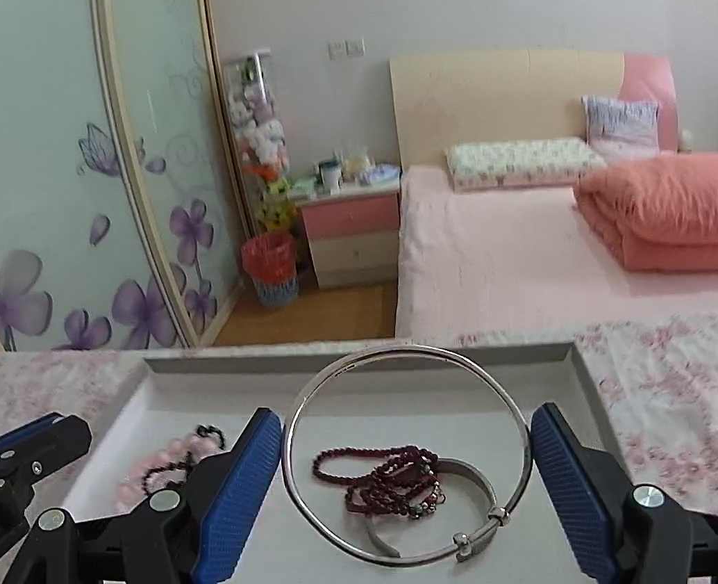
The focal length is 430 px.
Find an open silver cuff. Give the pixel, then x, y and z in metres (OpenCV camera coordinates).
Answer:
[475, 469], at (0.059, 0.093, 0.204)

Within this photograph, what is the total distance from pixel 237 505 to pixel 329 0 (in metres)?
2.213

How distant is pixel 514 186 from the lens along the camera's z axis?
1.569 m

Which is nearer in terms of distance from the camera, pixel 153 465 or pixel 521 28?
pixel 153 465

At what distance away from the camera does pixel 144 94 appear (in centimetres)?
139.2

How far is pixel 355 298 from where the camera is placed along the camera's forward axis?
1.942m

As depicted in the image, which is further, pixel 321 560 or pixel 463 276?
pixel 463 276

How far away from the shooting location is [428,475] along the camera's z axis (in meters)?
0.208

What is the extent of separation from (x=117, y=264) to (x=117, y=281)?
57 millimetres

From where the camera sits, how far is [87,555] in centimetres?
6.1

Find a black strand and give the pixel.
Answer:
[187, 459]

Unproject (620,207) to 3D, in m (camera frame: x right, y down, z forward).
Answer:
(0.685, -0.230, 0.969)

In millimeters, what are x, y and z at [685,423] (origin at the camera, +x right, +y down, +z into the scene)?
(202, 82, 201)

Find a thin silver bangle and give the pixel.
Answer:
(298, 493)

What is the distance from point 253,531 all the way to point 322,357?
0.125 meters

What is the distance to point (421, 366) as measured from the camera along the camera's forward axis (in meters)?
0.275

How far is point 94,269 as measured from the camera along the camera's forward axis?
118.1cm

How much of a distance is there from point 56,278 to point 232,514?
4.147ft

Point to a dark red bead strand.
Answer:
(385,476)

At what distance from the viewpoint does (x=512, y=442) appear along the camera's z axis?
22.8cm

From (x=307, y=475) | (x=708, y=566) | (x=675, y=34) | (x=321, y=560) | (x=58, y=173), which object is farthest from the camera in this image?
(x=675, y=34)
